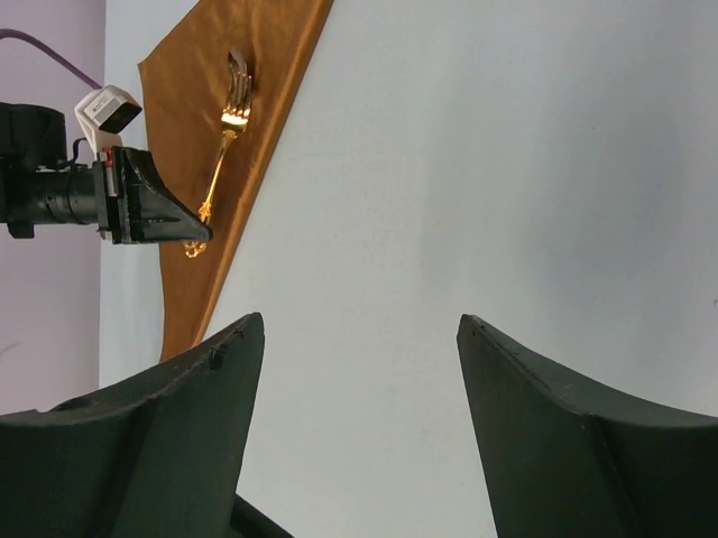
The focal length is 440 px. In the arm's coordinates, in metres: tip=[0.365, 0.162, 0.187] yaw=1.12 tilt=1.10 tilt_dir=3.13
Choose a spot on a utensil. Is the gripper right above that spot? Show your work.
Utensil: at (224, 140)
Going straight down, the gripper lands at: (533, 306)
Gap right in the picture ≈ -0.327 m
Gap up in the picture ≈ 0.178 m
Picture right, in the arm's axes = (cos(yaw), sin(yaw)) = (cos(1.12), sin(1.12)) = (0.436, 0.900)
Picture up, in the arm's axes = (-sin(yaw), cos(yaw)) = (-0.900, 0.436)
Move = gap right × picture right + gap up × picture up = -0.327 × (0.436, 0.900) + 0.178 × (-0.900, 0.436) = (-0.303, -0.217) m
Goal = tip + move = (0.365, 0.162) + (-0.303, -0.217) = (0.062, -0.055) m
Distance to move = √((-0.303)² + (-0.217)²) = 0.373 m
Lined up (within 0.02 m)? 0.373 ≥ 0.02, so no
